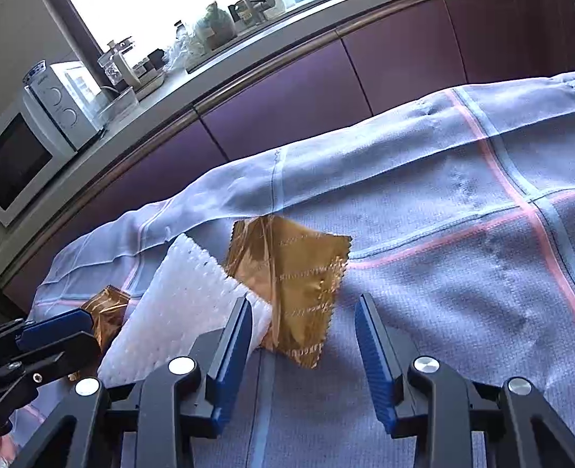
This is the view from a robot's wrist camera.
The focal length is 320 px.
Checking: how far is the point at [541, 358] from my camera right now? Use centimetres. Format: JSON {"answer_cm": 9.7}
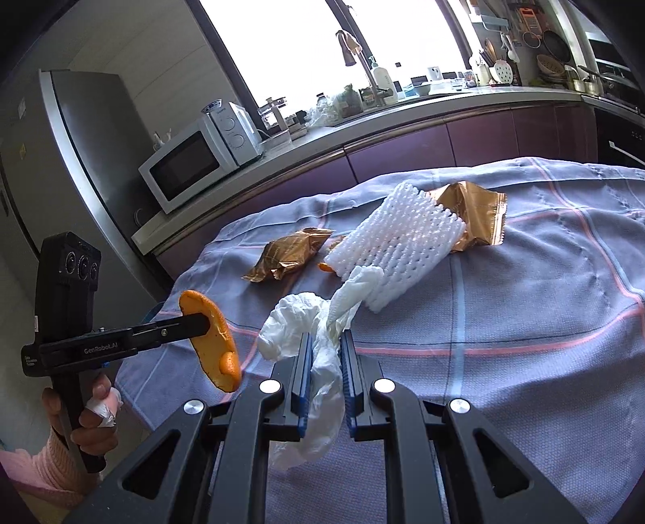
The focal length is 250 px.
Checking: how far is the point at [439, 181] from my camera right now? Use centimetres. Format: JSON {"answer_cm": 28.9}
